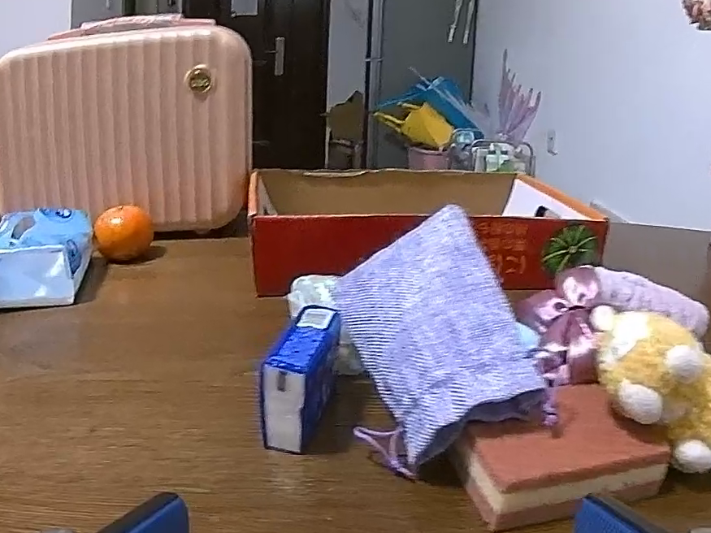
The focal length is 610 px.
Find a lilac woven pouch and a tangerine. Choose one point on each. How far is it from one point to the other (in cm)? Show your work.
Lilac woven pouch: at (429, 322), depth ≈ 30.3 cm
Tangerine: at (123, 230), depth ≈ 55.2 cm
Offset in the image plane ≈ 29.7 cm
Depth offset = 55.2 − 30.3 = 24.9 cm
Total distance = √(offset in the image plane² + depth offset²) = √(29.7² + 24.9²) = 38.8 cm
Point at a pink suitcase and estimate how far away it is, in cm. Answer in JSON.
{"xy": [113, 112], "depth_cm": 56.2}
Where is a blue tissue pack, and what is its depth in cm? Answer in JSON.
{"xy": [298, 373], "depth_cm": 28.7}
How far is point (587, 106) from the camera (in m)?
1.676
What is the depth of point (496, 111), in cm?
257.2
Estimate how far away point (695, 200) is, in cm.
118.8
